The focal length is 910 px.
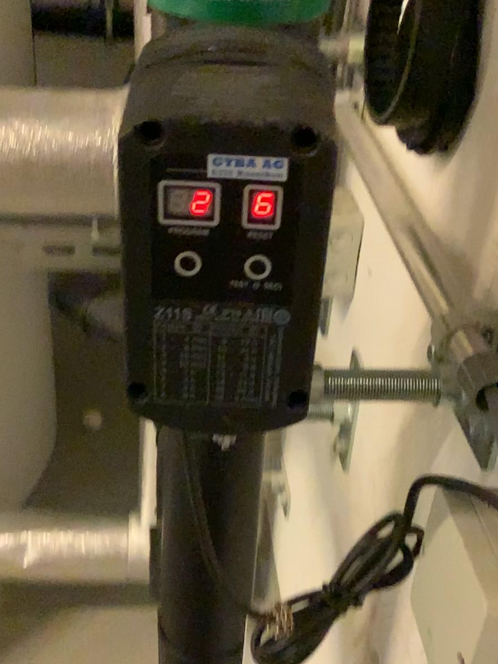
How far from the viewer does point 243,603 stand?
55cm

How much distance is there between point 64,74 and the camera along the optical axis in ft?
5.79

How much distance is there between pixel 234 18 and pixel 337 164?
47cm

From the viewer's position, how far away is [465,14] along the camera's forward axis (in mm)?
535

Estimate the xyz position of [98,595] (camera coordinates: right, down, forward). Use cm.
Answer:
(-24, 42, 142)

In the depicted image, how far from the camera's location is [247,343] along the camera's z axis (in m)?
0.33

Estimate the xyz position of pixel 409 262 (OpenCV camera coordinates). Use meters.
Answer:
(0.11, -0.05, 0.64)

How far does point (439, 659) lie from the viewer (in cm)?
42

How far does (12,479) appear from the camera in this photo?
60.6 inches

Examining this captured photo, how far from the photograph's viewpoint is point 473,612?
0.39 m

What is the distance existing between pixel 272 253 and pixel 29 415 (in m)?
1.34

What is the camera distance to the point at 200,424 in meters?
0.38

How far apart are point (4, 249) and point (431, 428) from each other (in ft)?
2.78

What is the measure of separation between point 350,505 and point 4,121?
448 millimetres

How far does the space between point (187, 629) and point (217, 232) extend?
392 mm

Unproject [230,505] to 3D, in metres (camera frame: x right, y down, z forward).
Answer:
(-0.01, 0.11, 0.55)

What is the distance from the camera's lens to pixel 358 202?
0.83 m
